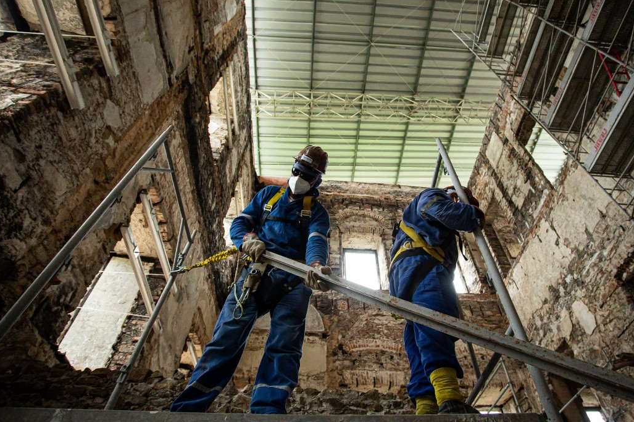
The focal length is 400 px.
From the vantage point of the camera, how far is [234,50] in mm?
8722

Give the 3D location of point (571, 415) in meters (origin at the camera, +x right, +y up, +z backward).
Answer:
(3.49, -2.81, -5.22)

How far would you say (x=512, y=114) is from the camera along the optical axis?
7885 mm

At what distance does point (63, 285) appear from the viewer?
3333 millimetres

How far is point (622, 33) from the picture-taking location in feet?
16.3

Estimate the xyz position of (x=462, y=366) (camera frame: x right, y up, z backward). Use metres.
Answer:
(2.72, -2.89, -7.24)

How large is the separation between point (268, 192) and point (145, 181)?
5.45 feet

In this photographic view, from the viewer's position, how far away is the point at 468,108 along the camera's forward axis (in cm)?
1476

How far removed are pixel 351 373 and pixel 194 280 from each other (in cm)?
324

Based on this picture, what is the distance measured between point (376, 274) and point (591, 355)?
5498 mm

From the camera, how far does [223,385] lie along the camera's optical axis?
2.75 meters

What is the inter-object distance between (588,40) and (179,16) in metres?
5.23

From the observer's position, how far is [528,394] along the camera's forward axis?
663 centimetres

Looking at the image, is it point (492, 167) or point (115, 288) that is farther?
point (492, 167)

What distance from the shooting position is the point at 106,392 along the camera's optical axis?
10.3 feet

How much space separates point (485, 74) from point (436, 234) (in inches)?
495

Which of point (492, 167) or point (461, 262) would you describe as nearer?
point (492, 167)

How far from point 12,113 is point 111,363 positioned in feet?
8.79

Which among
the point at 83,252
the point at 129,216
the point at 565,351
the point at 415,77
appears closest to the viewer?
the point at 83,252

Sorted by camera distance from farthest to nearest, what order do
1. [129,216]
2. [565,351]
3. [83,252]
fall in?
1. [565,351]
2. [129,216]
3. [83,252]

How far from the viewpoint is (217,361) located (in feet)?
9.17

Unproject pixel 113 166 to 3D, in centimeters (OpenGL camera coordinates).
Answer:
(-190, 41, -397)

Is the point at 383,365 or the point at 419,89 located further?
the point at 419,89
